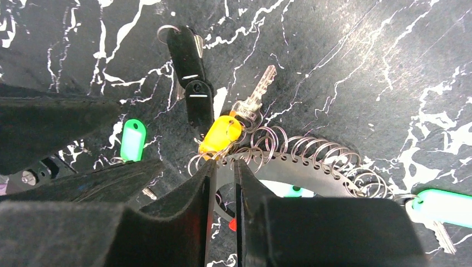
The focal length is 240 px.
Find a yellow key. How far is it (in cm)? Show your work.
Position in the image: (225, 130)
Opposite edges: (212, 151), (234, 118)
Size in the image = √((234 - 212)² + (151 - 118)²) = 40 px
Real size ≈ 3.2 cm
Distance from the camera = focal length · real size / size in the image = 240 · 3.2 / 40 = 19.2 cm
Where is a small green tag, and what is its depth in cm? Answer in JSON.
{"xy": [133, 138], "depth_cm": 22.3}
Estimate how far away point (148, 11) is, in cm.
17.9
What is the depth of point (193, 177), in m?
0.111
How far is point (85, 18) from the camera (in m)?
0.197
